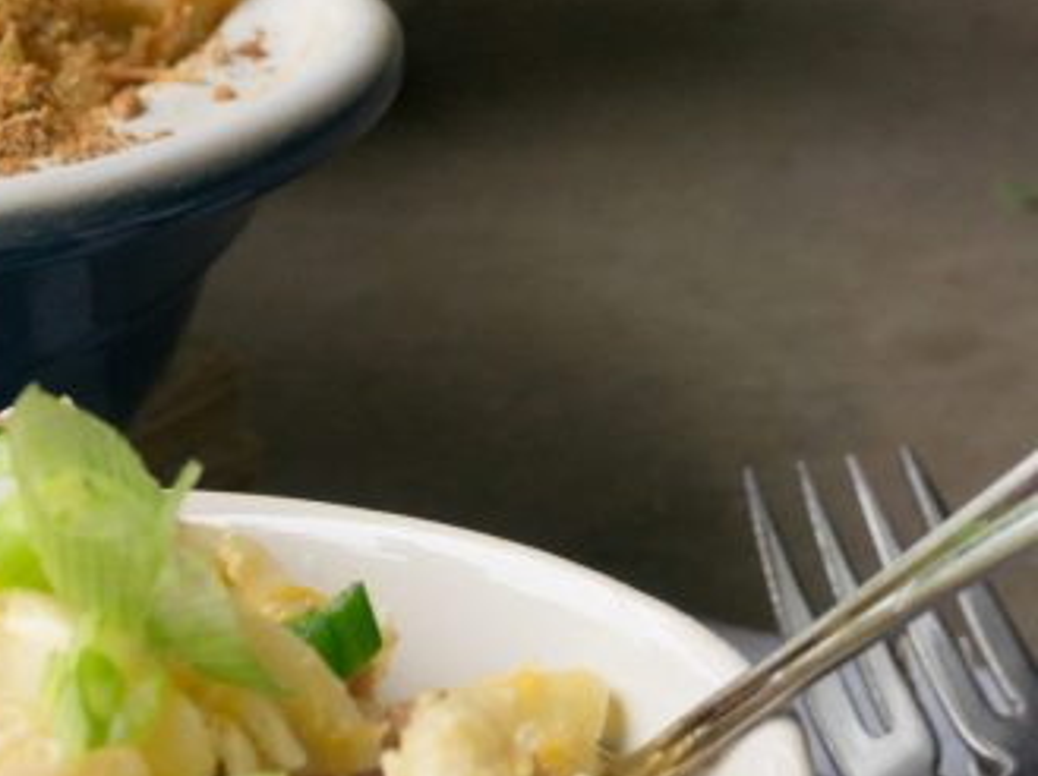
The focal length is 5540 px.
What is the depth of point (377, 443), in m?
0.68
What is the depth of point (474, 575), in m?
0.43
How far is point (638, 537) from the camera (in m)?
0.65
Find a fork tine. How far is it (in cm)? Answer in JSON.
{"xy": [793, 619], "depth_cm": 53.0}
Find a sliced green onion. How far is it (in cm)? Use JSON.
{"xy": [89, 509], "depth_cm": 39.4}
